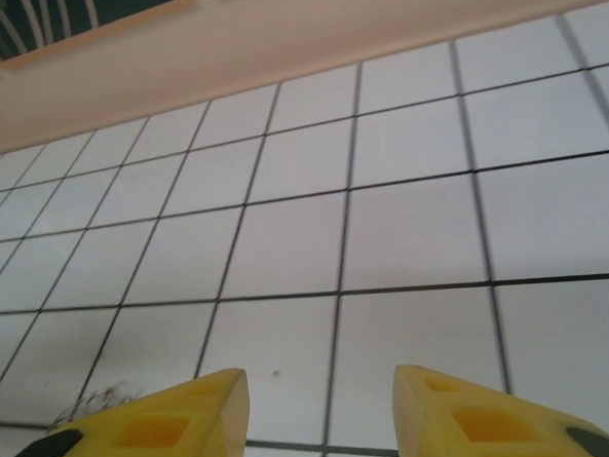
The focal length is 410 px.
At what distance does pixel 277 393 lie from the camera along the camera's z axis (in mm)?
255

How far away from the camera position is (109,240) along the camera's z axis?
422mm

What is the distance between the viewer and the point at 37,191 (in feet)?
1.795

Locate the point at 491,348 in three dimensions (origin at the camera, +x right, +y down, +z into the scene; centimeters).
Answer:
(10.7, 6.9, 22.8)

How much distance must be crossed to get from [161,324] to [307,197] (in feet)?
0.526

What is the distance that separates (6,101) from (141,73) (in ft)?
0.830

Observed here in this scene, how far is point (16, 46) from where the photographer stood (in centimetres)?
56.1

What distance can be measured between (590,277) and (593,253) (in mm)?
18

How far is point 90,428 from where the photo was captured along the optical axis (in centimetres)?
6.5

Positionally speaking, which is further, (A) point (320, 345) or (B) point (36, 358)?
(B) point (36, 358)

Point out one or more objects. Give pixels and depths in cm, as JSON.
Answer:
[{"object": "grey fringe", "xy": [99, 402], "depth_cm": 29.9}]

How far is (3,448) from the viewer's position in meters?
0.303

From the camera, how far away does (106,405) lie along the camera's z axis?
29.6cm

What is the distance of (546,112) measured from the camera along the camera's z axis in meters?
0.324

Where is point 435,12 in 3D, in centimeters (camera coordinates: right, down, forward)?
(14.4, -23.6, 44.4)

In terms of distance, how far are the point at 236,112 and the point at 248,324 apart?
29.1 cm

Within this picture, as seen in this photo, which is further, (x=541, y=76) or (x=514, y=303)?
(x=541, y=76)

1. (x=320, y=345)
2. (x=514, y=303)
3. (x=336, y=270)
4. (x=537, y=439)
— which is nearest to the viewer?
(x=537, y=439)
